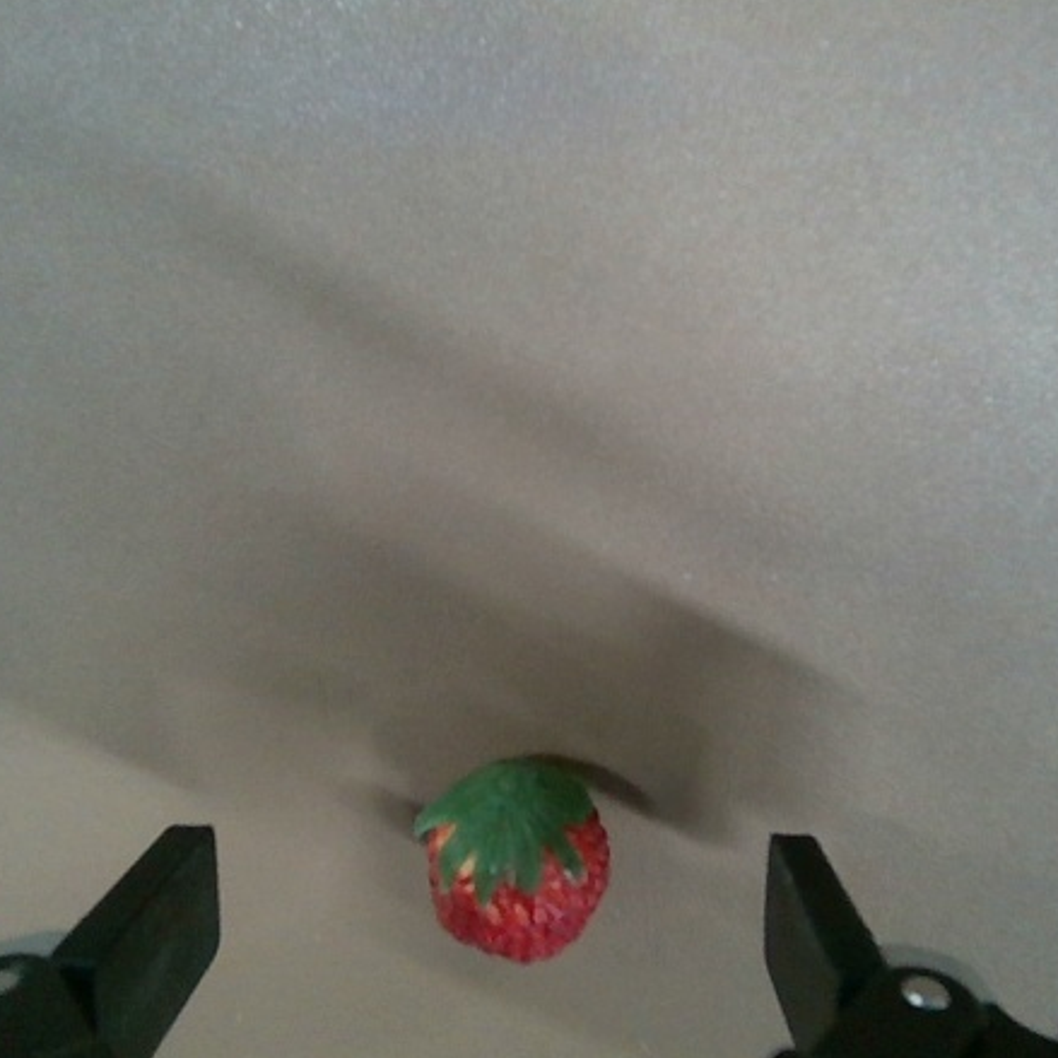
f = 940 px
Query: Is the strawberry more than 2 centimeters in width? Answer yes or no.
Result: Yes.
